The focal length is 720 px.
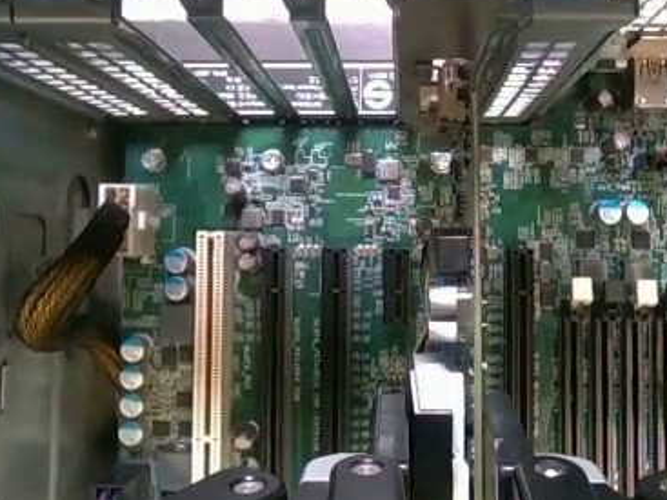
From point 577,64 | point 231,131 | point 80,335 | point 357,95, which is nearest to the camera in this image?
point 577,64

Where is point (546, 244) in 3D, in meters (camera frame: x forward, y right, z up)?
(0.240, 0.073, 0.002)

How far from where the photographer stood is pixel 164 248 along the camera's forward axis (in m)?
0.252

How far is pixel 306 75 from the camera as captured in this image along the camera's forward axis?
0.619 ft

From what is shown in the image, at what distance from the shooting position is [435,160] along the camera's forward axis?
243 mm

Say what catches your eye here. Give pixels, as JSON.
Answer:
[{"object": "gpu", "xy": [446, 315]}]

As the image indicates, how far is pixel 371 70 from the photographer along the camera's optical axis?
18.1cm

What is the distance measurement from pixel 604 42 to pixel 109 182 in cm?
17.5

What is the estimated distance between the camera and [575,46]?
15.1 cm

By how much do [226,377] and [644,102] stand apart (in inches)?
6.46

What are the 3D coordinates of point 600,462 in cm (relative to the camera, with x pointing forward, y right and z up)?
(23.4, 8.8, -7.0)

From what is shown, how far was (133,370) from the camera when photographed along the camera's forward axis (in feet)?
0.806

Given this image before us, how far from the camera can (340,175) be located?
0.248 metres

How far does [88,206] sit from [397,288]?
108mm

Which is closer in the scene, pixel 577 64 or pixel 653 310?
pixel 577 64

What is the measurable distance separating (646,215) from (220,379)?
0.490ft

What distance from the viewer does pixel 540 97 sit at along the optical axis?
0.654 feet

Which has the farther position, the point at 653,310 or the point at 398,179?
the point at 398,179
